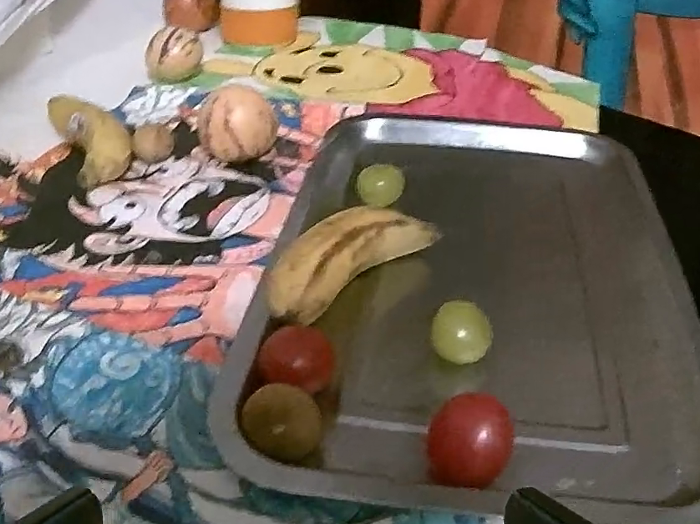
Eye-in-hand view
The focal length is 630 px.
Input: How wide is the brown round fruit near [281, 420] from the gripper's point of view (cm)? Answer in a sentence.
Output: From the image, the width of the brown round fruit near [281, 420] is estimated at 3.1 cm.
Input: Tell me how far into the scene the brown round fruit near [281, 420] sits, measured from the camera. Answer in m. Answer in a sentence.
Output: Seen from the camera, the brown round fruit near [281, 420] lies at a depth of 0.216 m.
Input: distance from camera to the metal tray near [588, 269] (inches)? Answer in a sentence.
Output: The metal tray near [588, 269] lies at roughly 11.8 in from the camera.
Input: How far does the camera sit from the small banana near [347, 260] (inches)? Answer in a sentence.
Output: From where the picture was taken, the small banana near [347, 260] is about 10.6 in away.
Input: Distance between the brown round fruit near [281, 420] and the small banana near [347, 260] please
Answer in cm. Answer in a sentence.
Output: The Euclidean distance from the brown round fruit near [281, 420] to the small banana near [347, 260] measures 8.6 cm.
